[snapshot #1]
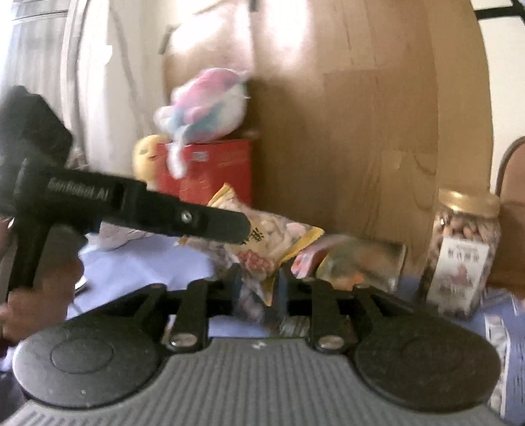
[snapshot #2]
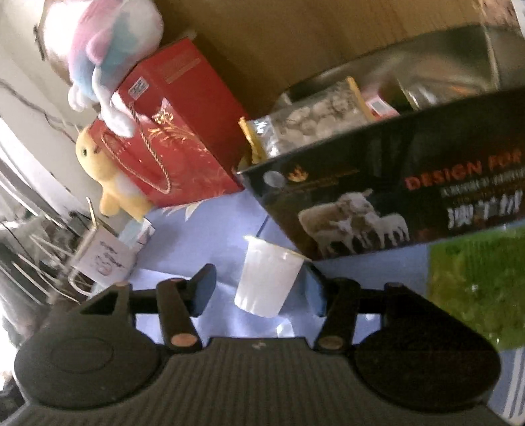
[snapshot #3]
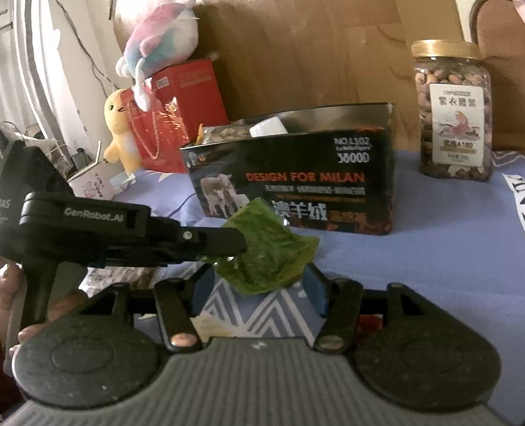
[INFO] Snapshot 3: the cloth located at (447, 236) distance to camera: 15 cm
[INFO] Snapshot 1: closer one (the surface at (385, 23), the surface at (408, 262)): the surface at (385, 23)
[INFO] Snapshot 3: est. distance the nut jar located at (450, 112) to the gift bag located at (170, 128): 41 cm
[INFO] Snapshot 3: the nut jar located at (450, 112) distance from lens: 18 cm
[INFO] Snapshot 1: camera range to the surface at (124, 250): 44 cm
